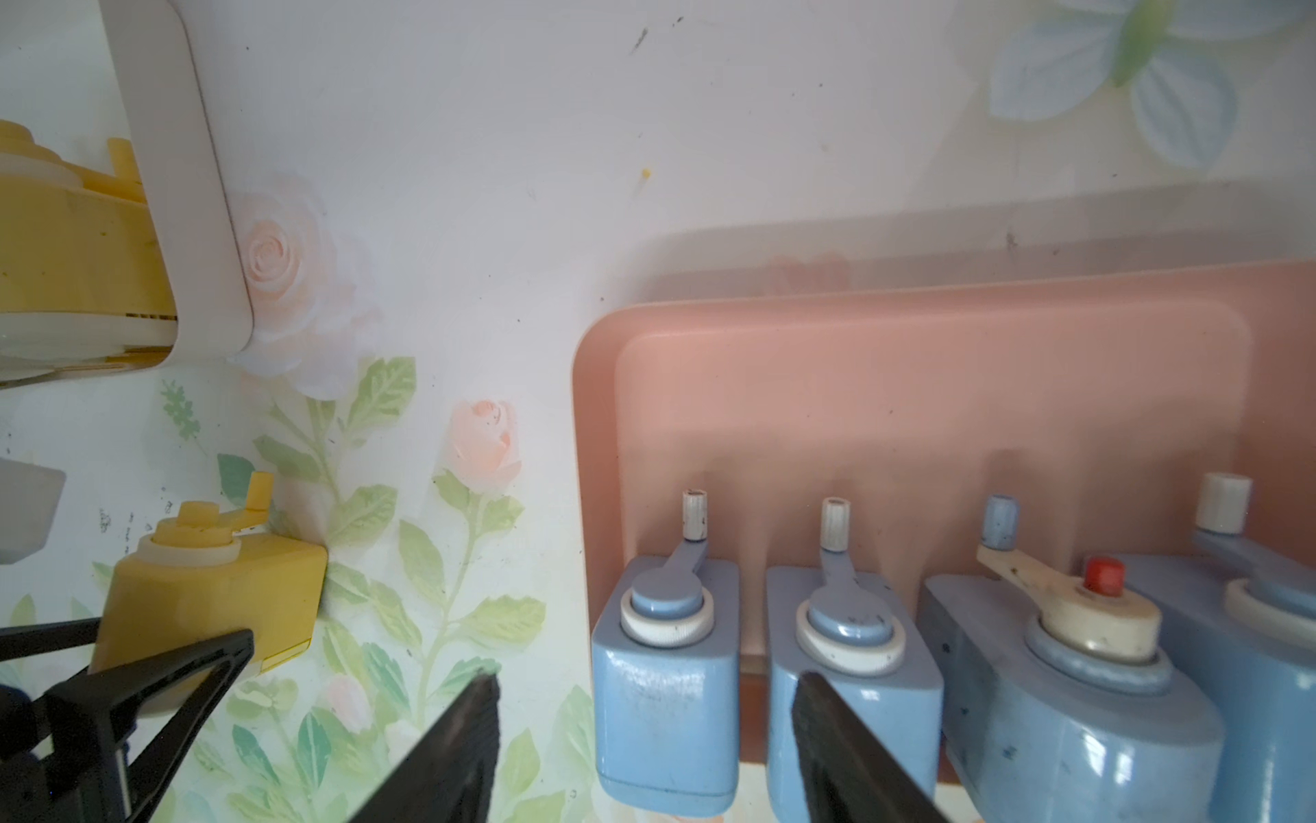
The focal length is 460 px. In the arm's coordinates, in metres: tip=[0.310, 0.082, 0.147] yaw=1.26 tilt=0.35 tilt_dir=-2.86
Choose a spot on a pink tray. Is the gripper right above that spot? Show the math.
Pink tray: pixel (927, 391)
Spot straight below the gripper: (700, 501)
Gap right in the picture ≈ 0.095 m
Gap up in the picture ≈ 0.047 m
Picture right, in the arm's axes = (cos(yaw), sin(yaw)) = (cos(1.26), sin(1.26)) = (0.306, 0.952)
Picture up, in the arm's axes = (-sin(yaw), cos(yaw)) = (-0.952, 0.306)
Move = gap right × picture right + gap up × picture up = 0.095 × (0.306, 0.952) + 0.047 × (-0.952, 0.306) = (-0.016, 0.105) m
Goal = tip + move = (0.310, 0.082) + (-0.016, 0.105) = (0.294, 0.187) m
Length of the move = √((-0.016)² + 0.105²) = 0.106 m
Lined up (within 0.02 m)? 0.106 ≥ 0.02, so no
